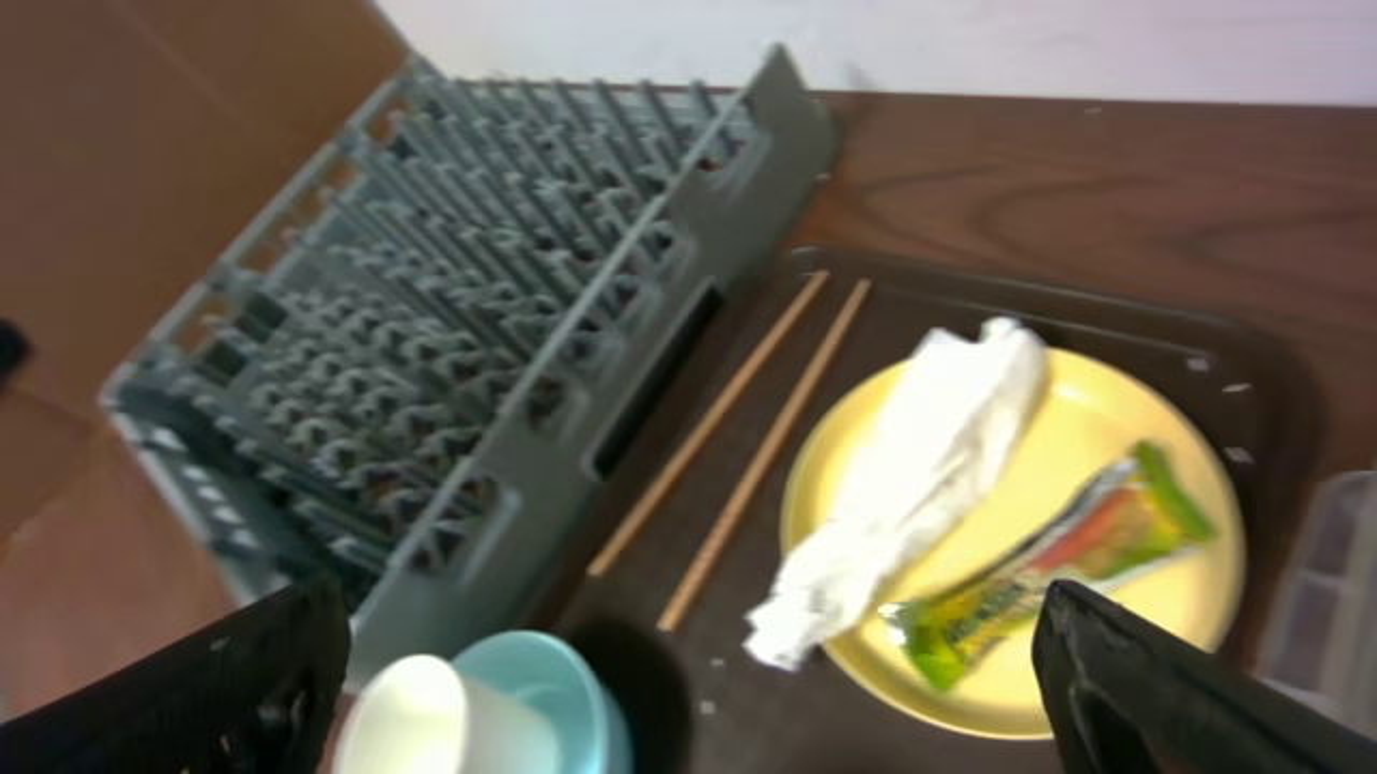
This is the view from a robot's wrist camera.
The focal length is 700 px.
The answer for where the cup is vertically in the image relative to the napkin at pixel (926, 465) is down.
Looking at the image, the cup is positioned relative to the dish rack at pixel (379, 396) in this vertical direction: down.
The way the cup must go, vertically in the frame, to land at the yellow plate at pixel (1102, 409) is up.
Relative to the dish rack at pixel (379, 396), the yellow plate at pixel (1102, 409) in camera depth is closer.
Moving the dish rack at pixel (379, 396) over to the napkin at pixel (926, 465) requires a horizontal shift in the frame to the right.
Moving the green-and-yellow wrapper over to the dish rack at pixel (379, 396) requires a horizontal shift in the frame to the left.
